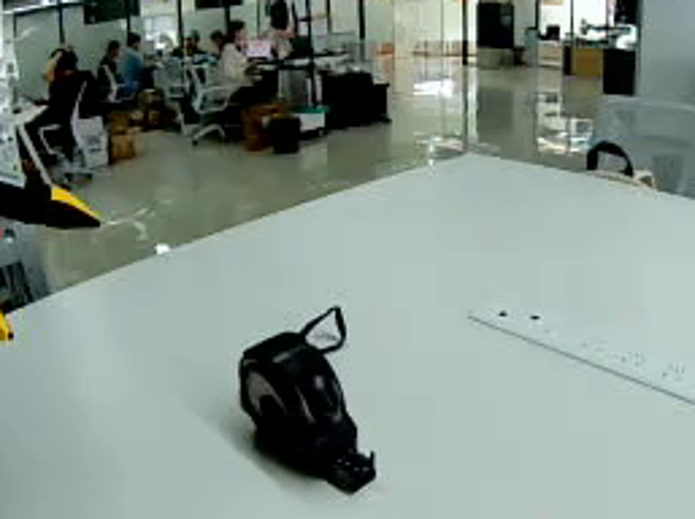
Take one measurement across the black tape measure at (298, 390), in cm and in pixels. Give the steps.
True size: about 10.2 cm
Endpoints: (286, 333), (316, 476)
Size in pixels = sqrt((316 - 286)^2 + (476 - 333)^2) = 146 px
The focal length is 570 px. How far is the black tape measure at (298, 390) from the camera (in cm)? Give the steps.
Depth = focal length * true size / size in pixels = 570 * 10.2 / 146 = 39.8 cm
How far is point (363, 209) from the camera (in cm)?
90.6
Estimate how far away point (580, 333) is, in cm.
54.6
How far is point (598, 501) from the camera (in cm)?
35.0
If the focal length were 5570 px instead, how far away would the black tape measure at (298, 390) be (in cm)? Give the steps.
Depth = focal length * true size / size in pixels = 5570 * 10.2 / 146 = 389.1 cm
